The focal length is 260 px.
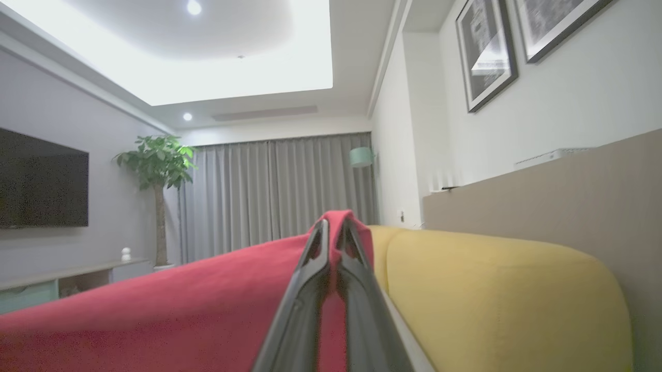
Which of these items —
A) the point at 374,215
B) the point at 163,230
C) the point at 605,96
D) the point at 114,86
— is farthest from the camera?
the point at 374,215

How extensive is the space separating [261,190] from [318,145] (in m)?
1.050

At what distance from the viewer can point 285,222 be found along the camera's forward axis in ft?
12.036

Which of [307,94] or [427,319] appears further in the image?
[307,94]

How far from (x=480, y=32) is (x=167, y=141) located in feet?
10.685

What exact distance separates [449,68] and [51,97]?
10.636 feet

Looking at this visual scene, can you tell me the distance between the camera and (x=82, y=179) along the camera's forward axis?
2211 millimetres

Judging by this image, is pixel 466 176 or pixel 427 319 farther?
pixel 466 176

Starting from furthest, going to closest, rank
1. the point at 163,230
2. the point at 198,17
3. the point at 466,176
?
the point at 163,230, the point at 198,17, the point at 466,176

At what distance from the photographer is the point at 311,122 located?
12.051 feet

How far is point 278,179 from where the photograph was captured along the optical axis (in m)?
3.718

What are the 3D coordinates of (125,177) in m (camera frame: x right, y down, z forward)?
(-2.320, -0.322, 2.820)

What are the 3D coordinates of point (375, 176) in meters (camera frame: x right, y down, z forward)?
(0.619, -0.427, 3.617)

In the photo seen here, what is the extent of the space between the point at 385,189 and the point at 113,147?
302.4 centimetres

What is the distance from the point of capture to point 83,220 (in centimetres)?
219.3

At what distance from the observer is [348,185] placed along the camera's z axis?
12.091ft

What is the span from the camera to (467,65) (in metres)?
1.449

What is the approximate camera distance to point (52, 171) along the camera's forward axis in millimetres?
1944

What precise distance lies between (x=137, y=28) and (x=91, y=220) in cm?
178.7

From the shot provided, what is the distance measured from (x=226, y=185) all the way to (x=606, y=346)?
3915mm

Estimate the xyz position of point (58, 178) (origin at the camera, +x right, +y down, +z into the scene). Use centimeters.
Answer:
(-223.6, -22.9, 198.6)

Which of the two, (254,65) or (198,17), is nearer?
(198,17)

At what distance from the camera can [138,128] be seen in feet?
10.047
